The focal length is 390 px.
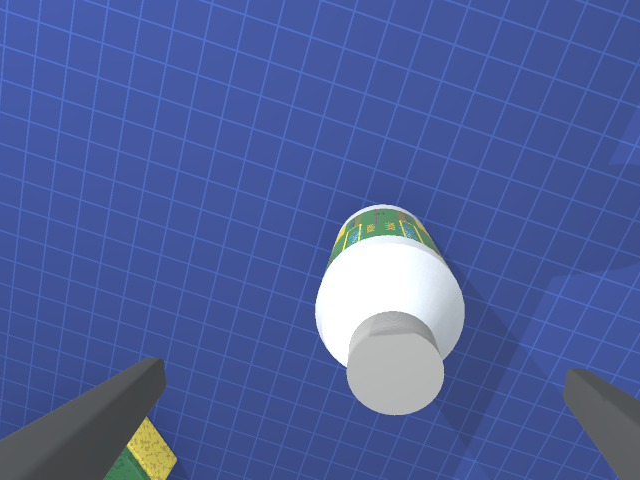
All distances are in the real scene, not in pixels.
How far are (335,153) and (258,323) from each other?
12.8cm

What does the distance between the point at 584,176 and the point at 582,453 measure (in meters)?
0.198

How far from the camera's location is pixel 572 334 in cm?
24.8

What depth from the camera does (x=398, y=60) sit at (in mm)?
221

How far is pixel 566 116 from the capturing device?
0.217 metres

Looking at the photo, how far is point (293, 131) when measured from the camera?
239 mm

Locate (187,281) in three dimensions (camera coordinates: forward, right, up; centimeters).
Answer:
(27.3, -9.0, -2.8)

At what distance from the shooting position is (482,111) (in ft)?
0.728

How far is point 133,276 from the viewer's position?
0.277m

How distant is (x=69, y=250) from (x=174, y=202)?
8.5 cm

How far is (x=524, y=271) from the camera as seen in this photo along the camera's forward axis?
24.2 centimetres

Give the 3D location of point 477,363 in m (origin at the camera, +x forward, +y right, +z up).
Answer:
(0.262, 0.108, -0.085)

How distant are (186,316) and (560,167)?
0.261 metres

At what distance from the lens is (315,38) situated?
224 millimetres
